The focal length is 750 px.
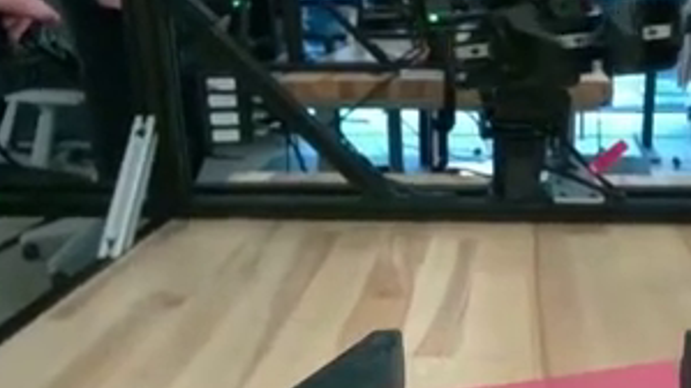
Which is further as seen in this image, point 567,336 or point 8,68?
point 8,68

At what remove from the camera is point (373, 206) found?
802 millimetres

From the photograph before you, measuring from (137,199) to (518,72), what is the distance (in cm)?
40.3

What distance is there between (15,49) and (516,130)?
521mm

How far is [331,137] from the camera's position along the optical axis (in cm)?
80.6

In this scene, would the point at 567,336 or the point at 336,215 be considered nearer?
the point at 567,336

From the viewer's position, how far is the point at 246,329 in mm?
565

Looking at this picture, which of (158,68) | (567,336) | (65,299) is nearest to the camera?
(567,336)

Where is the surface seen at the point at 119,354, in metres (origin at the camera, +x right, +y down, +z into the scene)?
(-0.150, 0.110, 0.539)

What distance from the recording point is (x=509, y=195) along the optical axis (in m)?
0.760

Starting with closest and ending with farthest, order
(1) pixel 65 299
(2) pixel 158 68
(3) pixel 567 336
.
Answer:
(3) pixel 567 336
(1) pixel 65 299
(2) pixel 158 68

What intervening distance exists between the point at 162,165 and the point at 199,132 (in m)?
0.058

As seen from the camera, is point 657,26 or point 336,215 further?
point 336,215

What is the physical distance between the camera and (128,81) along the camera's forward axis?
0.808m

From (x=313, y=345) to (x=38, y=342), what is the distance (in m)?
0.196

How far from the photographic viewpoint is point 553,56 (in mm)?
572

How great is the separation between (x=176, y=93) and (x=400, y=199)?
0.250m

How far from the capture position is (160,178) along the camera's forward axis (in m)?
0.830

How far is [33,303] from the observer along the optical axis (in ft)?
2.103

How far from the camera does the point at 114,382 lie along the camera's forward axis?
50.2cm

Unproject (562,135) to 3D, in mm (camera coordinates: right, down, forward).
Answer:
(221, -61, 747)

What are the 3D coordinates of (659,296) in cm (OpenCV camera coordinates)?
(24.9, 8.1, 56.1)

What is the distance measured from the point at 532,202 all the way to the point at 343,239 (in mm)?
196
